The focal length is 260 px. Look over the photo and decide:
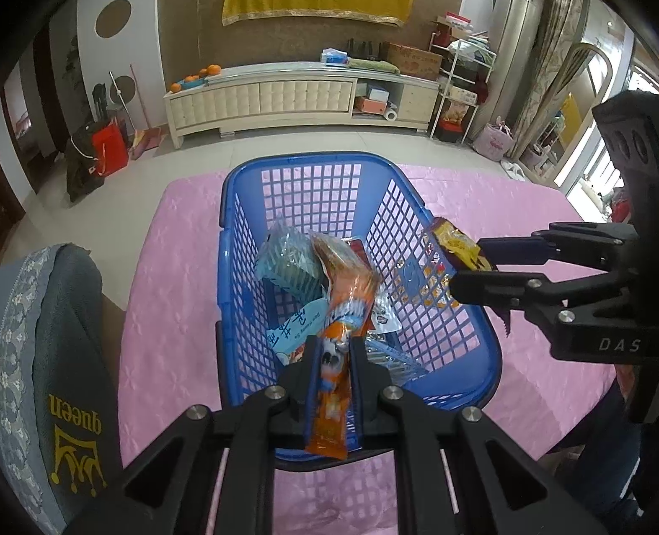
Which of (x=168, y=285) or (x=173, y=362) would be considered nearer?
(x=173, y=362)

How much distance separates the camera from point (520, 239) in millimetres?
131

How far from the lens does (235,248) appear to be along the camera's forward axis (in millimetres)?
194

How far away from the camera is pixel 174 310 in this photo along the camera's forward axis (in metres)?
0.272

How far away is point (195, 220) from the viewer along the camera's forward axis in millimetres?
361

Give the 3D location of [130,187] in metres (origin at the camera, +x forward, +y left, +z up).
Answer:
(1.093, 1.147, 0.469)

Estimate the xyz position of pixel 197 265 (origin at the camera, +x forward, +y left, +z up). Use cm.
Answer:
(31.4, 17.7, 0.4)

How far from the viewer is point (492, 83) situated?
118.9cm

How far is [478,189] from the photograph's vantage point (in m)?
0.489

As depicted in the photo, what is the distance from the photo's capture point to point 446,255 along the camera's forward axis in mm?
124

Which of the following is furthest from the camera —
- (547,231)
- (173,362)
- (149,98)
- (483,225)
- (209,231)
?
(149,98)

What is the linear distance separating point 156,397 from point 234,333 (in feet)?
0.587

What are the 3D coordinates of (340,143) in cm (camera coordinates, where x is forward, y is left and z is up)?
(138.4, -6.1, 73.0)

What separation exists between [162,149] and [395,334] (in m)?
1.805

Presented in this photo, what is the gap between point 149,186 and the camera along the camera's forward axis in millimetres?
1097

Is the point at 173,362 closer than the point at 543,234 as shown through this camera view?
No

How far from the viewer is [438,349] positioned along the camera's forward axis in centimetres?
20.5

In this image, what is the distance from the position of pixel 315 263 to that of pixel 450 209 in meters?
0.300

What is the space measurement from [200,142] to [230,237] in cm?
157.4

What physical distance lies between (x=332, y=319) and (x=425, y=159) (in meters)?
1.567

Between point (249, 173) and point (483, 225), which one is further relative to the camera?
point (483, 225)

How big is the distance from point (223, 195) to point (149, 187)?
1299mm

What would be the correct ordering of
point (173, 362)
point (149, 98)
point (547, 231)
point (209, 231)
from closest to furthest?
1. point (547, 231)
2. point (173, 362)
3. point (209, 231)
4. point (149, 98)
